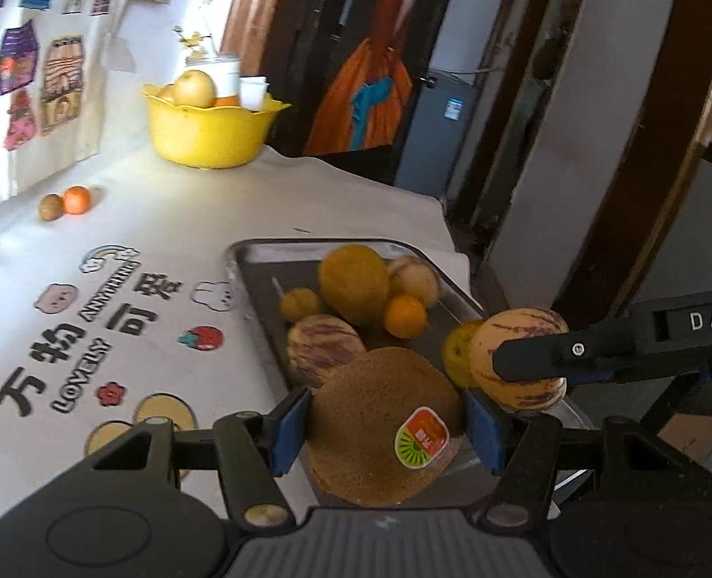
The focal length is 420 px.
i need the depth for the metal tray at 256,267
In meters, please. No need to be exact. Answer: 0.36 m
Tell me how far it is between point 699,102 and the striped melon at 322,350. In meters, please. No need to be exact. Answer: 0.89 m
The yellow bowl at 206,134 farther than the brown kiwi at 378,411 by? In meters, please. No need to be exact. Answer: 0.35 m
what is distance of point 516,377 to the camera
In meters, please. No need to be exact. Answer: 0.16 m
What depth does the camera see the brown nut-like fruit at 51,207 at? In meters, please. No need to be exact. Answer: 0.33 m
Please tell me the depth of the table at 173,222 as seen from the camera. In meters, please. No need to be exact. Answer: 0.39 m
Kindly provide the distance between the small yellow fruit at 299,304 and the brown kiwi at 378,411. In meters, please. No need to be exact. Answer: 0.18 m
